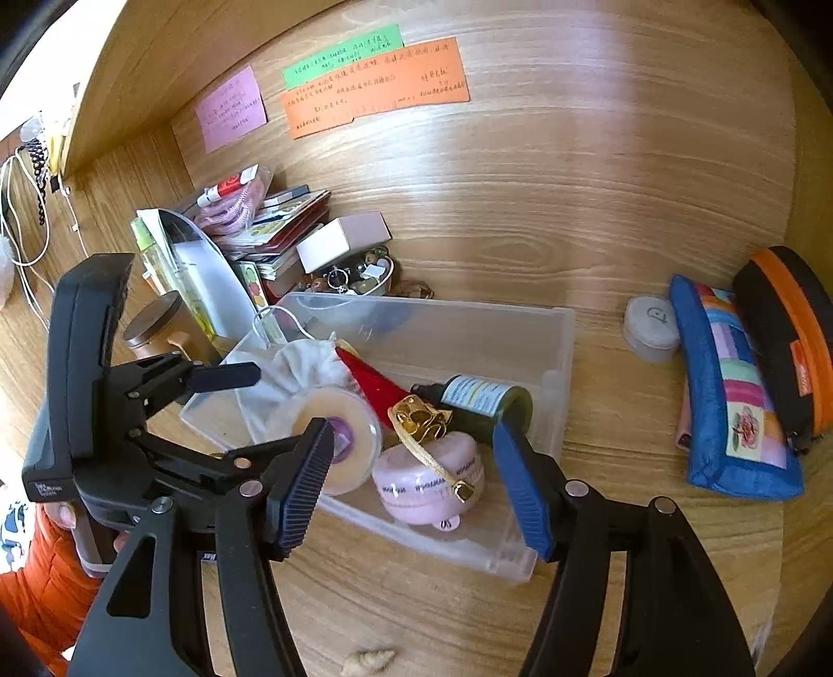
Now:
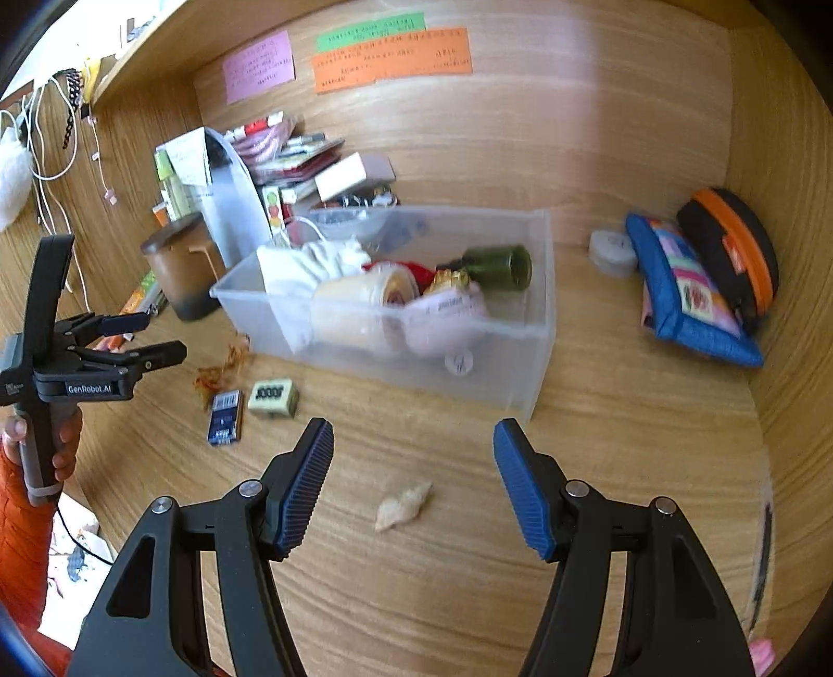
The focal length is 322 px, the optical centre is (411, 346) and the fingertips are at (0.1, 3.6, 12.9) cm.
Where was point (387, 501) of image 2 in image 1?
[351, 662]
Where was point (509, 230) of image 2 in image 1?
[521, 329]
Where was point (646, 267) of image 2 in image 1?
[691, 367]
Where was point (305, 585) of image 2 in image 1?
out of view
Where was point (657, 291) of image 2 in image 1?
[700, 419]
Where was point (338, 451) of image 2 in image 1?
[313, 596]
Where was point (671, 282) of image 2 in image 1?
[720, 405]
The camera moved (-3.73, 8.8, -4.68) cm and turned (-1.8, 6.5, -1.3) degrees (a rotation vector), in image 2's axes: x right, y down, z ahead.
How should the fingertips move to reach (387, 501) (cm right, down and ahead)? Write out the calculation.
Same point in image 1: (351, 662)
Lens distortion: too large to triangulate
Depth ≈ 16.1 cm
Right of the camera ≈ -1.3 cm
Down from the camera ≈ 8.4 cm
From the fingertips = (right, down, depth) − fingertips = (-1.3, 8.4, 16.1) − (0.1, 3.6, 12.9) = (-1.4, 4.8, 3.2) cm
Would closing now pinch that exact spot? no
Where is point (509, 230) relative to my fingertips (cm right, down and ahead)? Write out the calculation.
Same point in image 1: (521, 329)
Lens distortion: too large to triangulate
Depth ≈ 27.0 cm
Right of the camera ≈ 8.9 cm
Down from the camera ≈ -10.6 cm
From the fingertips = (right, down, depth) − fingertips = (8.9, -10.6, 27.0) − (0.1, 3.6, 12.9) = (8.8, -14.2, 14.1) cm
Would closing now pinch that exact spot? no
